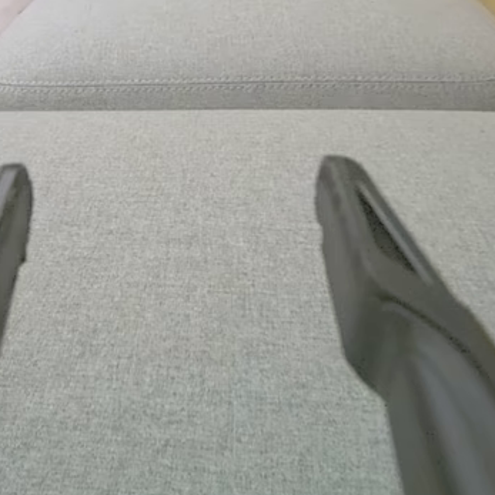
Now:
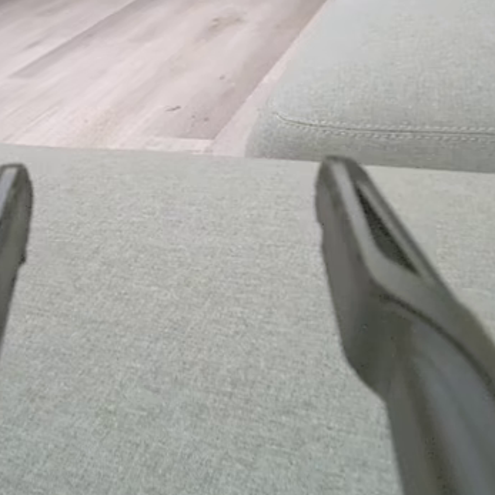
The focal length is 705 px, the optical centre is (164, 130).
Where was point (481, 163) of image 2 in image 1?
[150, 108]
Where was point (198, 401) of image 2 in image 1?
out of view
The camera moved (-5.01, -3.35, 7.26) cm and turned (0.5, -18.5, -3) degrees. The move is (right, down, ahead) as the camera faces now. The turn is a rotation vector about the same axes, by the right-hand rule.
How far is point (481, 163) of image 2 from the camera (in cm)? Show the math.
Same point in image 1: (150, 108)
Lens distortion: small
Without the rotation = (150, 108) rotated by (-0.5, 18.5, 3) degrees = (385, 119)
Parallax in x = 385 − 481 = -96 px
Pixels from centre = 385 − 164 = 221 px
Depth = (focal length × move right − pixels from centre × move ahead) / parallax = (705 × (-5.01) − 221 × 7.26) / (-96) = (-3532.05 − 1604.46) / (-96) = -5136.51 / (-96) = 53.5 cm
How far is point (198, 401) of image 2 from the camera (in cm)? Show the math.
Same point in image 1: out of view, so can't triangulate
Depth ≈ 25.6 cm
